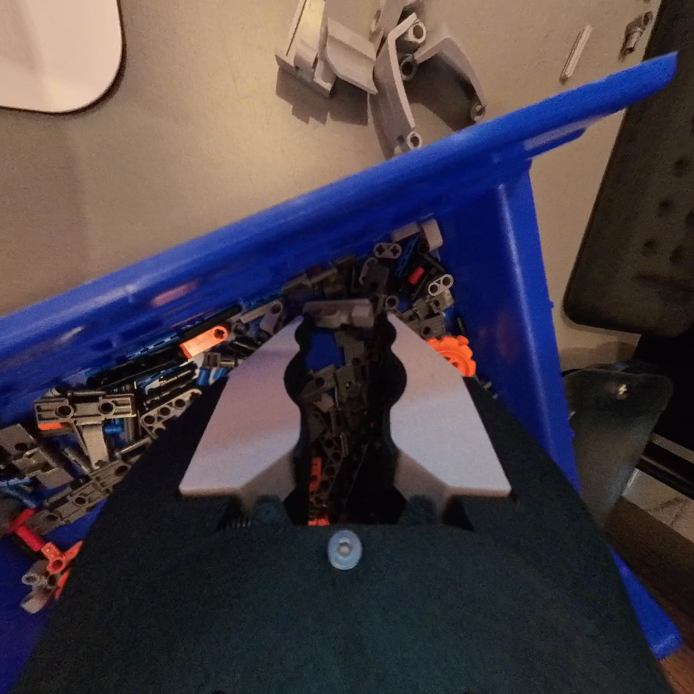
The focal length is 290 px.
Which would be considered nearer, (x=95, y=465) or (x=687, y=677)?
(x=95, y=465)

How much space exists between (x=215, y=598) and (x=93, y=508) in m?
0.157

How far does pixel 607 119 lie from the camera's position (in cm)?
16.7

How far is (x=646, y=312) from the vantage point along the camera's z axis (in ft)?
0.610

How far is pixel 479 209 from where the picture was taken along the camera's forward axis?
123mm

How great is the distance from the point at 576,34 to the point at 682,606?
0.485 metres

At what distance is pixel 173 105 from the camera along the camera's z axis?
122 millimetres

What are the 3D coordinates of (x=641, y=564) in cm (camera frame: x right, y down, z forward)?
(33.0, 24.4, 32.6)

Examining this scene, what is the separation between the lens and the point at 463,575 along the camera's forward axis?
0.046 meters

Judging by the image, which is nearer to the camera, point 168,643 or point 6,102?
point 168,643

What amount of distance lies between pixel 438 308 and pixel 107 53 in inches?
6.97

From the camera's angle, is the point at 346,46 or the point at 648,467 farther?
the point at 648,467

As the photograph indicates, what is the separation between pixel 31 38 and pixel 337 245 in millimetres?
138

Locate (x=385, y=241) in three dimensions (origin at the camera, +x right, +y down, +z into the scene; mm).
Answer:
(19, -53, 148)

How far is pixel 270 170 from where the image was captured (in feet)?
0.447

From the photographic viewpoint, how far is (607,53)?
15.7 cm

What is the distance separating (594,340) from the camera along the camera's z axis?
0.207 metres
